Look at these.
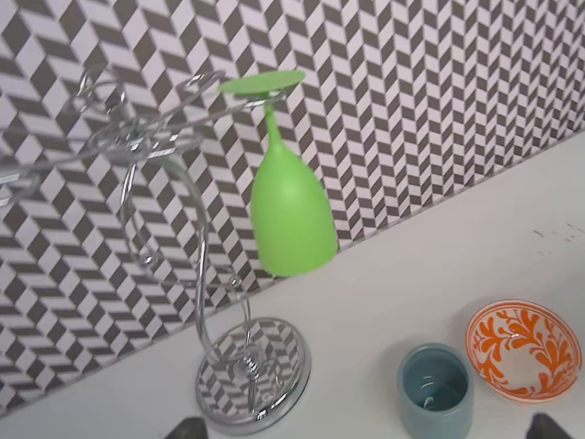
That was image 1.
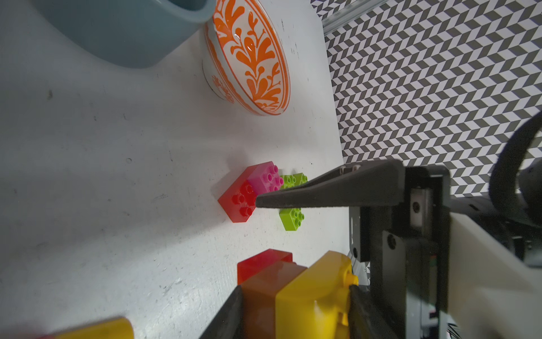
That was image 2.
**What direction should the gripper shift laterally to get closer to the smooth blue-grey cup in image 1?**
right

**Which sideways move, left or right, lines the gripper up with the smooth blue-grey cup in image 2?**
left

